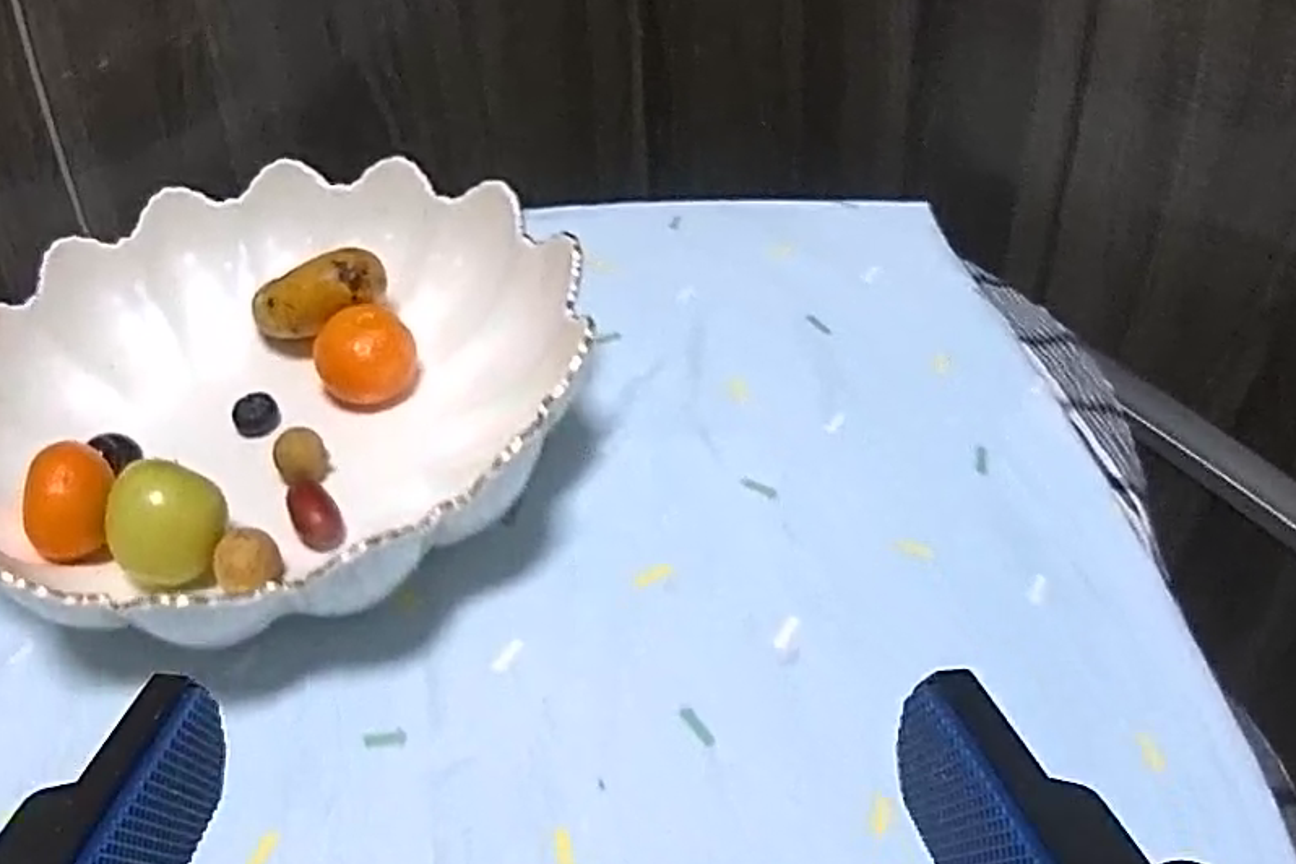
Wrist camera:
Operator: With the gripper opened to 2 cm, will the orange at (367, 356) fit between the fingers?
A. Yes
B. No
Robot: B.
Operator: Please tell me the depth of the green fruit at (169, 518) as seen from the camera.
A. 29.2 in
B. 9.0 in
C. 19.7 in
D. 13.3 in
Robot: D.
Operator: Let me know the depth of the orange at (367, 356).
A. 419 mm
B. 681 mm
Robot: A.
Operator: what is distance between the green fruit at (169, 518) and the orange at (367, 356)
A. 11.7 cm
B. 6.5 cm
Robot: A.
